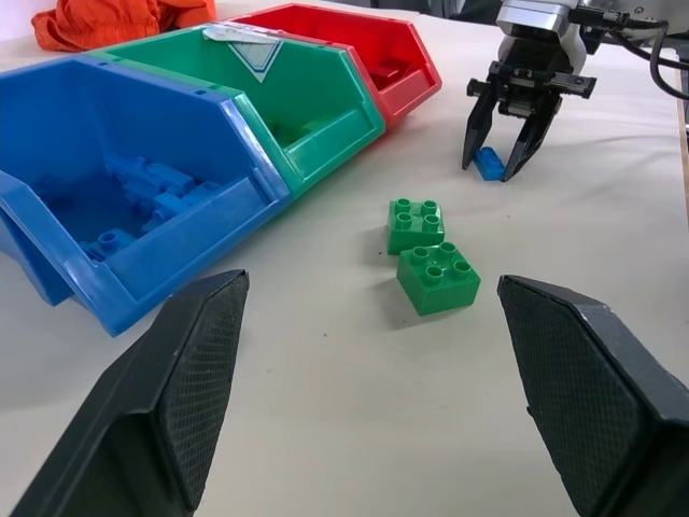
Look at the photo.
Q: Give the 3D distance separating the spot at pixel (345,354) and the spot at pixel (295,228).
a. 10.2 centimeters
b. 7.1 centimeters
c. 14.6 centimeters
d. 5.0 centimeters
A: a. 10.2 centimeters
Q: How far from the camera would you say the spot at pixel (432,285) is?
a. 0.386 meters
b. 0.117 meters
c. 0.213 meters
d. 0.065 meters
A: c. 0.213 meters
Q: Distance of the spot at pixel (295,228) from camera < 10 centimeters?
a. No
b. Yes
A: a. No
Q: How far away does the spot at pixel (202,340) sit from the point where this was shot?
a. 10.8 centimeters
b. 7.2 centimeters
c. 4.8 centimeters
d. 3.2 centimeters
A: b. 7.2 centimeters
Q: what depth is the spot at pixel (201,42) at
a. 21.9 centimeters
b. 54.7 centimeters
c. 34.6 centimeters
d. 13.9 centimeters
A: c. 34.6 centimeters
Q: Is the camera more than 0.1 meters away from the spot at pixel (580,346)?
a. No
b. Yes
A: a. No
